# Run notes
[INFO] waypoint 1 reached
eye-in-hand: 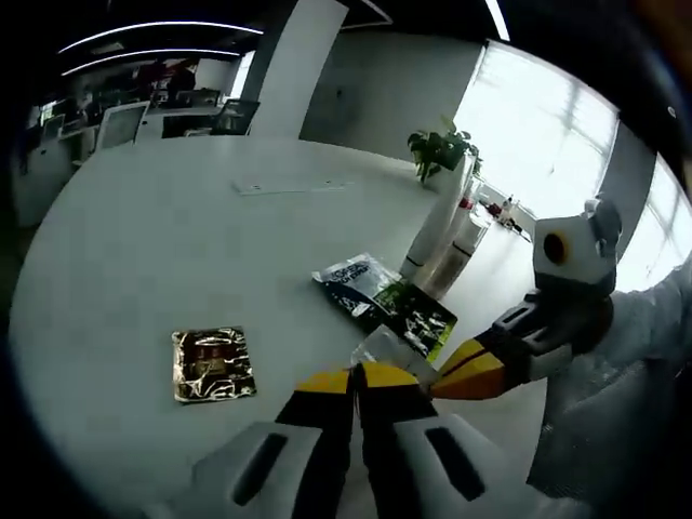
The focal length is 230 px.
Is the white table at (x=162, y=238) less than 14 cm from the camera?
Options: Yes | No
No
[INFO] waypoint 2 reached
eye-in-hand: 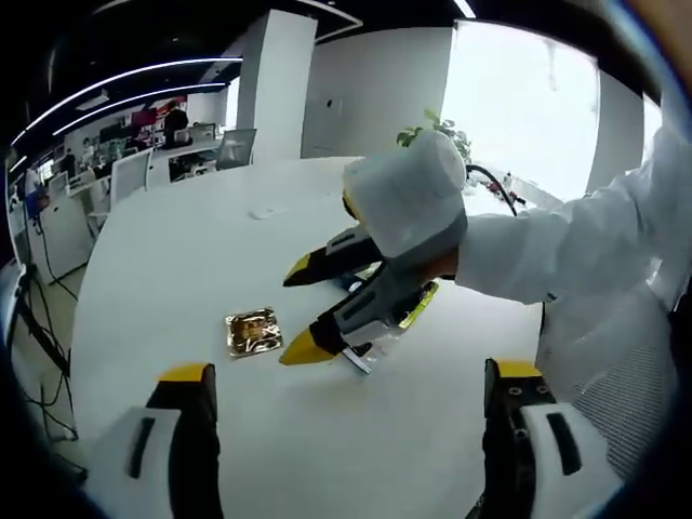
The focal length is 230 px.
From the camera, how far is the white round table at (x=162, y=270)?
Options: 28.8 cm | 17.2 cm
28.8 cm
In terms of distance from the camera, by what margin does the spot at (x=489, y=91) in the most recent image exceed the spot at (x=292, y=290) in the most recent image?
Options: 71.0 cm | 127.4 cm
127.4 cm
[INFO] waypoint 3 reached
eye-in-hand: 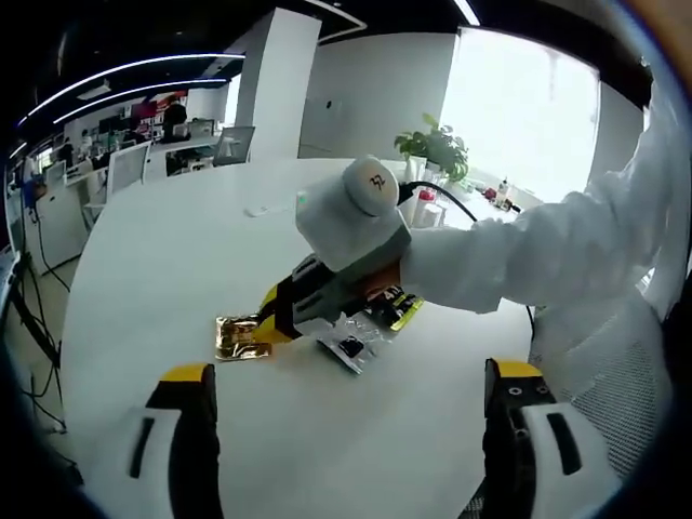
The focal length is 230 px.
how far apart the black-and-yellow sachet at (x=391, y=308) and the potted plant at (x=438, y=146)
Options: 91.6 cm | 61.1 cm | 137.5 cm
91.6 cm
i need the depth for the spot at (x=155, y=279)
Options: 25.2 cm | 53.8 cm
25.2 cm
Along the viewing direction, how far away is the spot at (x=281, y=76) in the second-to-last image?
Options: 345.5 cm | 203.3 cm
203.3 cm
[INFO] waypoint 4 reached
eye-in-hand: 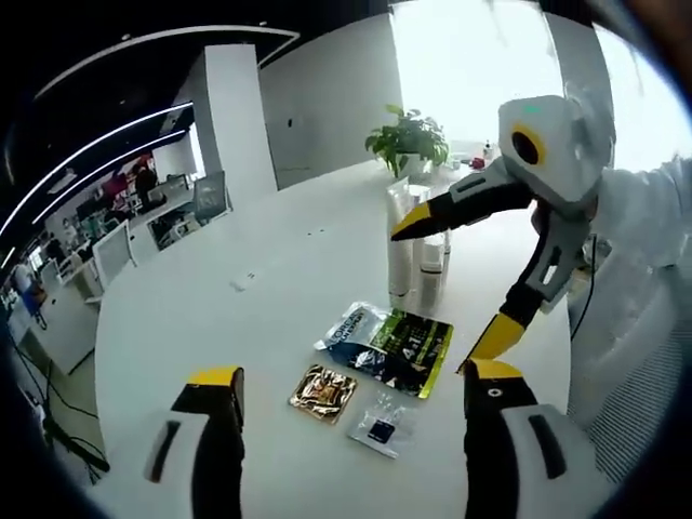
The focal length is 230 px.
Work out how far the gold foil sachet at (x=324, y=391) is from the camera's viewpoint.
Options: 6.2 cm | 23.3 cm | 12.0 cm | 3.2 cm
23.3 cm
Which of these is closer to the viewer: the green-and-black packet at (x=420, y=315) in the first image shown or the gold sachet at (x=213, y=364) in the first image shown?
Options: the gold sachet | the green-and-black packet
the gold sachet
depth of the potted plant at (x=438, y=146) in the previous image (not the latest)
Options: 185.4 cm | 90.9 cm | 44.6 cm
90.9 cm
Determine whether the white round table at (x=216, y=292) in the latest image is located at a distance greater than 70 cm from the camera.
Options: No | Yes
No
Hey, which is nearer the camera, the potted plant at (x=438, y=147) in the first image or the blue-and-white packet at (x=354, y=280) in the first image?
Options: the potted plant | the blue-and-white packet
the blue-and-white packet
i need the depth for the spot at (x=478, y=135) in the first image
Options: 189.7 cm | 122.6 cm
189.7 cm
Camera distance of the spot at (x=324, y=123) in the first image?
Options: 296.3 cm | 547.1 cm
296.3 cm
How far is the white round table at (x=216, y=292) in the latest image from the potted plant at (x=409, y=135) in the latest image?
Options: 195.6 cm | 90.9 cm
90.9 cm
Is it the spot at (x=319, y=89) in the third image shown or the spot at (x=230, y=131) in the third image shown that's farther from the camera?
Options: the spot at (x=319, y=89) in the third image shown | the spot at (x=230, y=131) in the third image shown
the spot at (x=319, y=89) in the third image shown
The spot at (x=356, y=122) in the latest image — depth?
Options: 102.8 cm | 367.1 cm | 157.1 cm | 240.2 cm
240.2 cm
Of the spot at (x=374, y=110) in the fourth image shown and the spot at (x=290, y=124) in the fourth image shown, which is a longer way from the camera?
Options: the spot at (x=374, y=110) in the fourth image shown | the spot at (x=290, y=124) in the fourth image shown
the spot at (x=290, y=124) in the fourth image shown
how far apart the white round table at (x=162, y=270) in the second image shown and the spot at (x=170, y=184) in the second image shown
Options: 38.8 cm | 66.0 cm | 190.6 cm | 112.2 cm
66.0 cm
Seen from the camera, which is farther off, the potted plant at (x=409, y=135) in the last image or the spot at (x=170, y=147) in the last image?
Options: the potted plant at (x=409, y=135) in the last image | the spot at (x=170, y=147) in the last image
the spot at (x=170, y=147) in the last image
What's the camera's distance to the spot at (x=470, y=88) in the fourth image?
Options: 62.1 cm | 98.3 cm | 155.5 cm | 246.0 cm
155.5 cm
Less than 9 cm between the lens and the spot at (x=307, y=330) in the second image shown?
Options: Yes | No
No
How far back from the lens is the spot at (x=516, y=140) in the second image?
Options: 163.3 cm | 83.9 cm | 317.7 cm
163.3 cm
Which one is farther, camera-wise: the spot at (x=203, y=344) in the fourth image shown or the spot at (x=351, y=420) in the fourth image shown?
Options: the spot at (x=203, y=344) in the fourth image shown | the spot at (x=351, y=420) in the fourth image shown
the spot at (x=203, y=344) in the fourth image shown
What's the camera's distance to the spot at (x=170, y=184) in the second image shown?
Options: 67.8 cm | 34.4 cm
67.8 cm
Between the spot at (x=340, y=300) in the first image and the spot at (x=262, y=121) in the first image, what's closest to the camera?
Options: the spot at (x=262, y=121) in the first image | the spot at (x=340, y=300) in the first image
the spot at (x=340, y=300) in the first image
